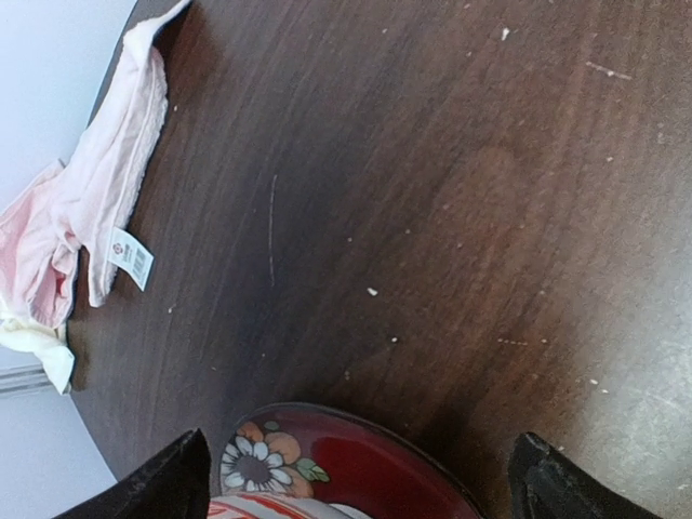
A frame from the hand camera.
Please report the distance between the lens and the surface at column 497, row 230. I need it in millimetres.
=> 124
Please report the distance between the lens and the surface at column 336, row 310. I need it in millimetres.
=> 158
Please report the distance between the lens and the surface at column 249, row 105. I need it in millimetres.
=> 185
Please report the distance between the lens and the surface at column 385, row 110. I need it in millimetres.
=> 145
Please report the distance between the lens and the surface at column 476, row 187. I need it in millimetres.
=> 127
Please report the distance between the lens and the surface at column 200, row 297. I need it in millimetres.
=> 205
